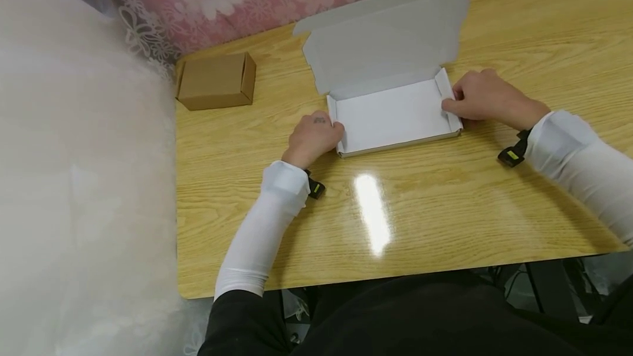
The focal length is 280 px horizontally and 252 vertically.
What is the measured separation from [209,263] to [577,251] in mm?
584

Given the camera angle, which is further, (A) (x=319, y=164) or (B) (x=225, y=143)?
(B) (x=225, y=143)

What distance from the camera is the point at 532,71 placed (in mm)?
479

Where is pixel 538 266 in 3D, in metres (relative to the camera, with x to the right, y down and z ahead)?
(0.396, 0.174, 0.492)

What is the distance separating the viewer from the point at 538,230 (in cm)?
41.0

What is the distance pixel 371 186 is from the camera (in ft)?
1.603

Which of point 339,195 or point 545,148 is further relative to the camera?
point 339,195

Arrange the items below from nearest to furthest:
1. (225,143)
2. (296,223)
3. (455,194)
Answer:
(455,194) → (296,223) → (225,143)

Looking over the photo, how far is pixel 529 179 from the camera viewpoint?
1.424ft

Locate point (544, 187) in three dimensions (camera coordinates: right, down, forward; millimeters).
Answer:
(346, 17, 426)

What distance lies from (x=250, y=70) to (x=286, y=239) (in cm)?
38.7

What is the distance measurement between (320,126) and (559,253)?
403mm

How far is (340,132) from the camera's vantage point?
48.6 cm

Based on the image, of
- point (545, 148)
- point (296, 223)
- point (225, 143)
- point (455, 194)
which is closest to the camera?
point (545, 148)

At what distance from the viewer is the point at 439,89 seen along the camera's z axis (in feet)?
1.654

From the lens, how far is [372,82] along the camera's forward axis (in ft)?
1.716

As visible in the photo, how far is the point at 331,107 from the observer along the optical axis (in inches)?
20.83

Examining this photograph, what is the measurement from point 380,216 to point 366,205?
0.101 feet

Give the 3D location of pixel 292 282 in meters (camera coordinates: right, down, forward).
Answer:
(-0.041, 0.197, 0.475)

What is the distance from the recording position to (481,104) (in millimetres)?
398

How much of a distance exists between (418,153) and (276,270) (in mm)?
333

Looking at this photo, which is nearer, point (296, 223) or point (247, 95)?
point (296, 223)

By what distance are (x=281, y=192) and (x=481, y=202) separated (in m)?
0.310
